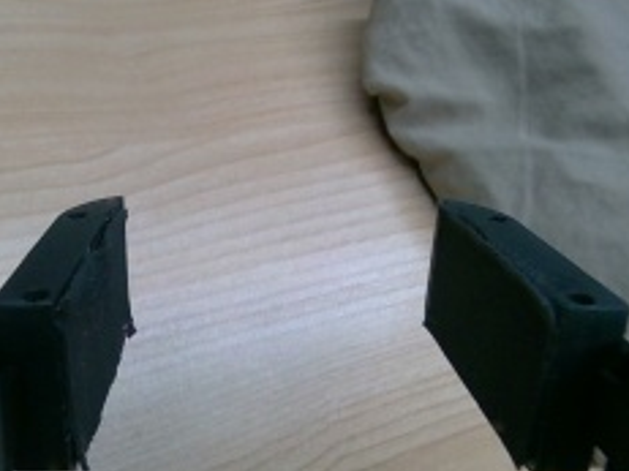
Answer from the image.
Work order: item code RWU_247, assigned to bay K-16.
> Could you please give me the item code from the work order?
The item code is RWU_247.
> Would the spot at 319,464 be more than 400 millimetres from the camera in this shot?
no
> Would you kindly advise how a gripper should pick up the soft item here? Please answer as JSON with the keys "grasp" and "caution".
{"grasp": "pinch a raised fold between the jaws and lift slowly", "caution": "avoid dragging or snagging the fabric"}
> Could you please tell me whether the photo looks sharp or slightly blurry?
Slightly blurry.
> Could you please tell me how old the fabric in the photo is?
The photo can't show its age.
